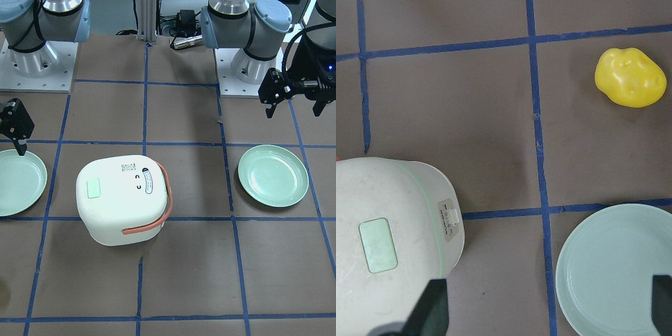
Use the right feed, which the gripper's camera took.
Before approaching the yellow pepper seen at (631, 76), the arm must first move 12.3 centimeters to the right and 14.1 centimeters up.
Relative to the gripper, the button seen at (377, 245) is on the left.
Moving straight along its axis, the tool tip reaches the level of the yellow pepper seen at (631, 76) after 27.2 centimeters.
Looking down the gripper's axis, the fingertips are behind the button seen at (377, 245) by 12.6 centimeters.
